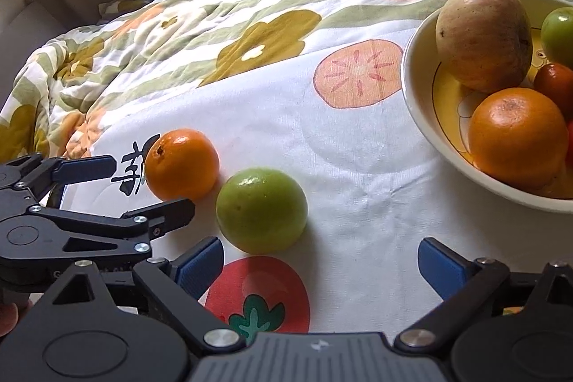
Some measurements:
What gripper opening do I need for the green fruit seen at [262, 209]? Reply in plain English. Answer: The width of the green fruit seen at [262, 209] is 53 millimeters.
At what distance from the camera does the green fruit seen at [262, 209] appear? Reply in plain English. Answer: The distance from the camera to the green fruit seen at [262, 209] comes out to 180 millimeters.
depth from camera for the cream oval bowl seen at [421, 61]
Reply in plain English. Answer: In this image, the depth of the cream oval bowl seen at [421, 61] is roughly 224 millimeters.
